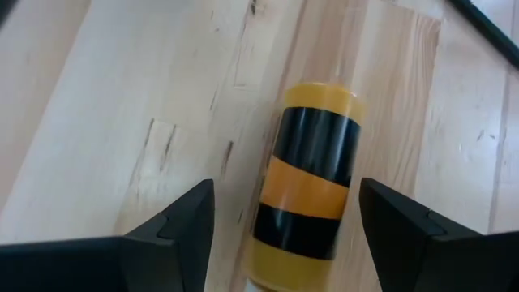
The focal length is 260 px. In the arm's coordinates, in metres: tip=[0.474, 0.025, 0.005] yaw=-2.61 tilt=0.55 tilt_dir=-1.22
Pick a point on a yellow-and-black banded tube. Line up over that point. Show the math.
Yellow-and-black banded tube: at (290, 243)
Spot straight below the gripper: (285, 194)
Error right in the picture ≈ -0.001 m
Error up in the picture ≈ -0.018 m
Picture right, in the arm's axes = (cos(yaw), sin(yaw)) = (cos(-2.61), sin(-2.61)) = (-0.862, -0.507)
Picture up, in the arm's axes = (-sin(yaw), cos(yaw)) = (0.507, -0.862)
Move = error right × picture right + error up × picture up = -0.001 × (-0.862, -0.507) + (-0.018) × (0.507, -0.862) = (-0.008, 0.016) m
Target = tip + move = (0.474, 0.025) + (-0.008, 0.016) = (0.466, 0.041) m
Distance to move = √((-0.008)² + 0.016²) = 0.018 m
Lined up before the move (within 0.02 m)? 0.018 < 0.02, so yes
